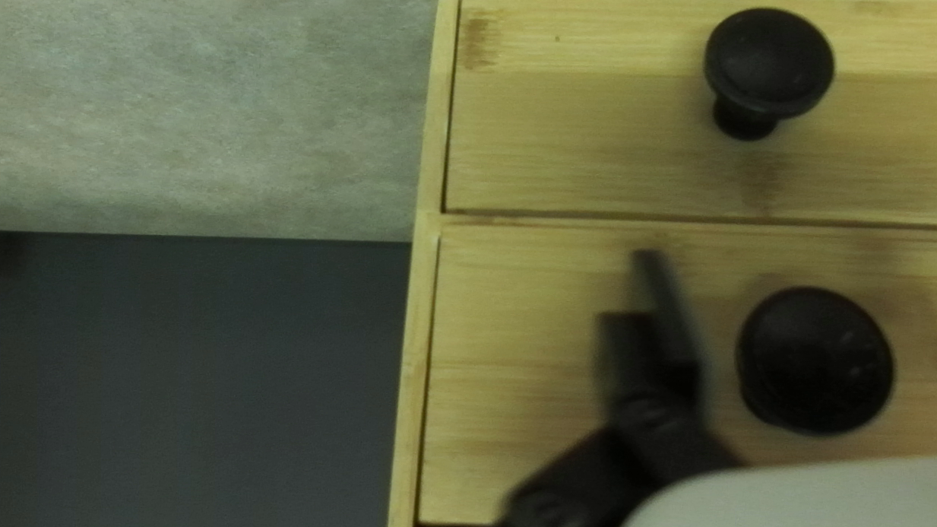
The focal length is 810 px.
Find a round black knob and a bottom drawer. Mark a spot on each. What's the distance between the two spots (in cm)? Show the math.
Round black knob: at (770, 56), depth ≈ 19.2 cm
Bottom drawer: at (532, 279), depth ≈ 19.3 cm
Offset in the image plane ≈ 7.7 cm
Depth offset = 19.3 − 19.2 = 0.1 cm
Straight-line distance = √(offset in the image plane² + depth offset²) = √(7.7² + 0.1²) = 7.7 cm
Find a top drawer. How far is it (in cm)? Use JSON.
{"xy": [583, 133], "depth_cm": 20.8}
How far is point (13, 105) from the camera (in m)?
0.318
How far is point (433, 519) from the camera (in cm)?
17.4
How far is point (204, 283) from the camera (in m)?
0.442
